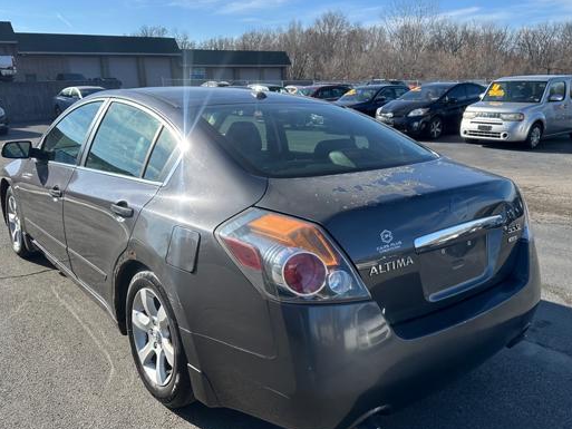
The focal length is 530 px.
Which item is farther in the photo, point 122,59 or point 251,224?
point 122,59

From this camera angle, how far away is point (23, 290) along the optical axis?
4480 mm

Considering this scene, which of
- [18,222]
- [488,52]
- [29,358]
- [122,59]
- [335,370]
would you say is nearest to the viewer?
[335,370]

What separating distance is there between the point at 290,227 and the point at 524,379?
196 cm

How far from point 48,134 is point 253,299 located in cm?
314

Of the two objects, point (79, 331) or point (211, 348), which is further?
point (79, 331)

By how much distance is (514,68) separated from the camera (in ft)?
182

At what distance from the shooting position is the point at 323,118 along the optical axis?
3.42 m

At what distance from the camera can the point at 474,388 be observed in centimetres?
305

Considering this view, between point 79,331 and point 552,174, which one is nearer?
point 79,331

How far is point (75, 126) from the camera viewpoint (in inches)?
158

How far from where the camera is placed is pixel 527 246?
2.83 m

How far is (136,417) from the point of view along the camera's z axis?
9.16ft

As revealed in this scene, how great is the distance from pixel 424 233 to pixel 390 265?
0.77 feet

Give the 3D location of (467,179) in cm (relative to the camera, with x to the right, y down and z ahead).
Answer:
(92, -17, 268)

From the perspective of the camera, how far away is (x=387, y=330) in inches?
83.6

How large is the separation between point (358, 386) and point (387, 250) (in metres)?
0.55

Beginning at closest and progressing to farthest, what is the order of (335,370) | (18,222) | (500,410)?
(335,370) → (500,410) → (18,222)

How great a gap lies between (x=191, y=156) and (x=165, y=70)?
4886 centimetres

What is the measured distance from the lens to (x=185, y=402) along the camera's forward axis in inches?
107

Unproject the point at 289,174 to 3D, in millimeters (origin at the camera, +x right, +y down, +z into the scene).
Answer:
(16, -193, 2554)

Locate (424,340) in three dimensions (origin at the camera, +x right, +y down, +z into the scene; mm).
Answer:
(580, 529, 2213)

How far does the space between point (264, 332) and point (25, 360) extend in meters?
2.09
